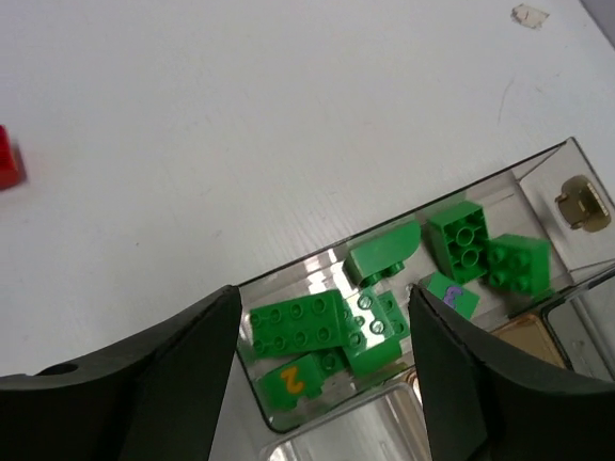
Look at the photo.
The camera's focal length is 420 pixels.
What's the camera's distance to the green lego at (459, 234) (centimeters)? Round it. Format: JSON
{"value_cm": 27}
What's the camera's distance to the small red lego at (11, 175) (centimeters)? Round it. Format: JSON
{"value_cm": 26}
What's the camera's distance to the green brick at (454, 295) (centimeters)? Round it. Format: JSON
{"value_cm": 25}
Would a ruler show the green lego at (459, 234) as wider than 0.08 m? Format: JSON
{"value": false}
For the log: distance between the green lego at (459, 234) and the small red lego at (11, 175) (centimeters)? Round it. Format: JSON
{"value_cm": 29}
